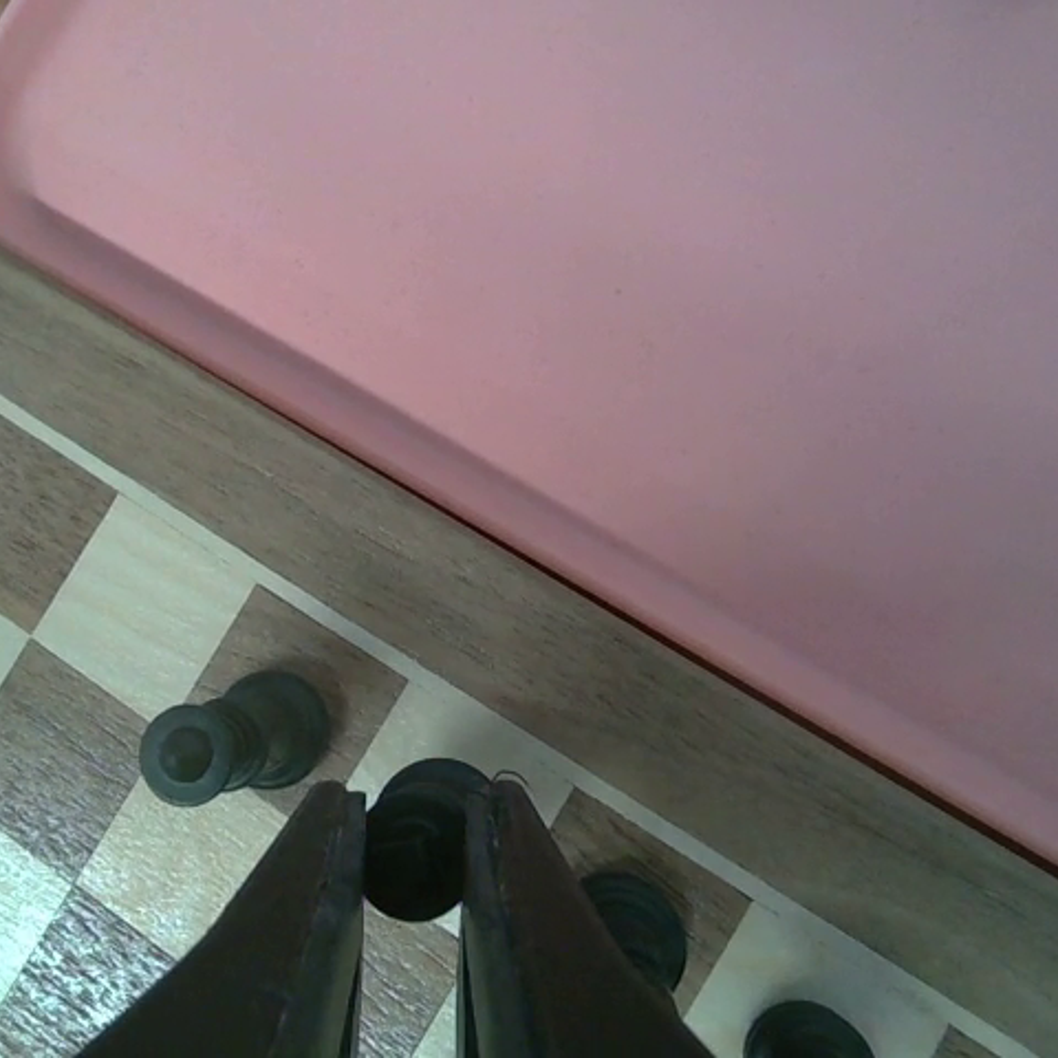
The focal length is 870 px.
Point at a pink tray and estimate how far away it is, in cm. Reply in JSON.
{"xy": [715, 296], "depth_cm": 16.2}
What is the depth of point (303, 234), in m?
0.177
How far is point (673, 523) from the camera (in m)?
0.157
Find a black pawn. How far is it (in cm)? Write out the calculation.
Position in the image: (261, 737)
Opposite edges: (216, 698), (253, 786)
Apparent size = √((253 - 216)² + (786 - 698)²) = 95 px
Actual size ≈ 1.3 cm
Depth = focal length × actual size / apparent size = 870 × 1.3 / 95 = 11.9 cm
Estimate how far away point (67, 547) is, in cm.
15.3
